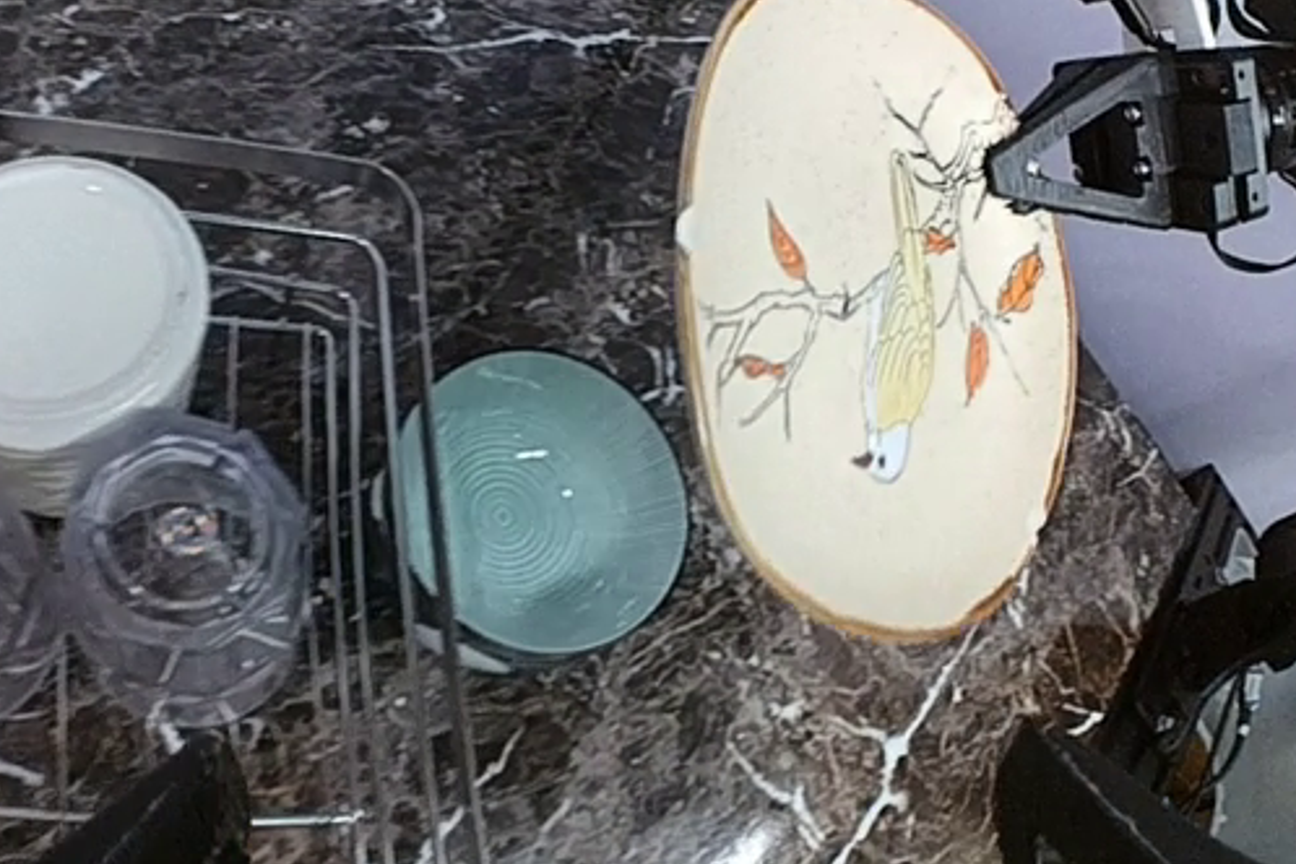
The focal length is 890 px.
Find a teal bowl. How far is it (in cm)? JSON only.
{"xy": [555, 461], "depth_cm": 33.6}
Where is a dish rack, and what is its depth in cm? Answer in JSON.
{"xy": [370, 839], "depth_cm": 28.1}
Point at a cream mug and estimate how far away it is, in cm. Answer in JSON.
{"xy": [50, 284], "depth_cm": 22.5}
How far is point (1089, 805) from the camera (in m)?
0.07
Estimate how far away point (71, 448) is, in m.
0.21
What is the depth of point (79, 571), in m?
0.19
